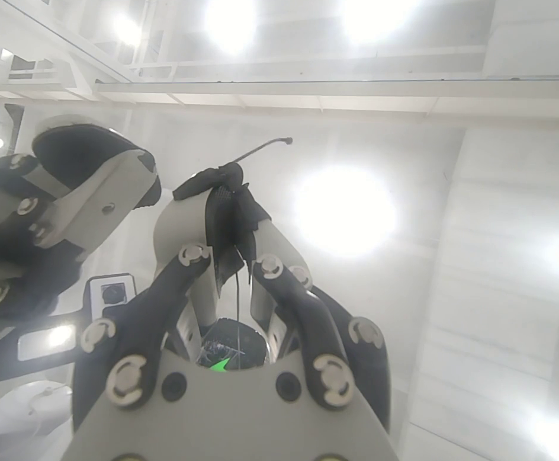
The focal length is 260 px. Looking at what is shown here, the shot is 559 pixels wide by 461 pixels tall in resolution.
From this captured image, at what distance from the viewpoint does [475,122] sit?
314.5cm

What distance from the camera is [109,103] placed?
4.265 metres

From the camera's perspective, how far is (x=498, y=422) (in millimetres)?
3138

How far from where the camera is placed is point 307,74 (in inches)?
128.00

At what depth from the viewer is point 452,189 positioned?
323.2 centimetres

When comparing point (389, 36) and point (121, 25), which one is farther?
point (121, 25)

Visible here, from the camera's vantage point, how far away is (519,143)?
3066 mm

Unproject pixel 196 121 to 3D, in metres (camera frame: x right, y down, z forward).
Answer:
(-1.408, -1.838, 4.038)

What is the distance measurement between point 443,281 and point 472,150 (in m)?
1.457

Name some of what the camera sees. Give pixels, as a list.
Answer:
- zip tie [258, 149]

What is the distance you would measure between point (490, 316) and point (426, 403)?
3.652 feet

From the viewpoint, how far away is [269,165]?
3.786m

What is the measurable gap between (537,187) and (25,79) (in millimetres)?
8090

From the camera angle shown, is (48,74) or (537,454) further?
(48,74)

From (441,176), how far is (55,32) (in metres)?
6.067

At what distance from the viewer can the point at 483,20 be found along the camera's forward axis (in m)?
2.827

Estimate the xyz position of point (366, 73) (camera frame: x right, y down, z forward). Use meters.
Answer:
(0.994, -1.877, 3.107)

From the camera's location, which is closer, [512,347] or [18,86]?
[512,347]
